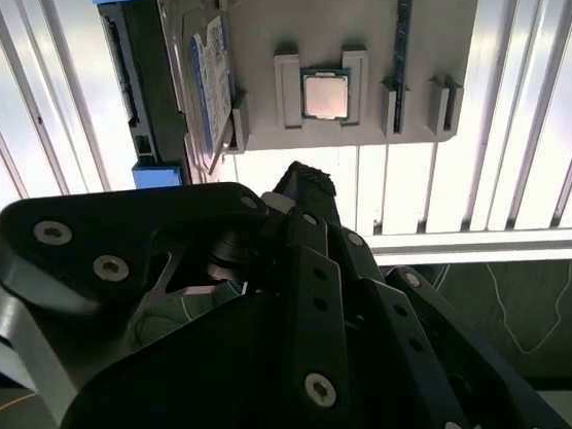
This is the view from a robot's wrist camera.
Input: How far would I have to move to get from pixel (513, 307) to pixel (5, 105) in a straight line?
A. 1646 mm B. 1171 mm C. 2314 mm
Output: A. 1646 mm
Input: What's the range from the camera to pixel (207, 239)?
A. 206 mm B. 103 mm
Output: B. 103 mm
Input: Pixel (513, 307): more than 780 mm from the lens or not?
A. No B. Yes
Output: B. Yes
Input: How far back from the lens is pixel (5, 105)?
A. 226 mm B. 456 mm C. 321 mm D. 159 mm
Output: C. 321 mm
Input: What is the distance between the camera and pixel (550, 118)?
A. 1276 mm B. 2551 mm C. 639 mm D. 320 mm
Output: D. 320 mm
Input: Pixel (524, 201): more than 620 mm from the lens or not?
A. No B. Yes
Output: A. No
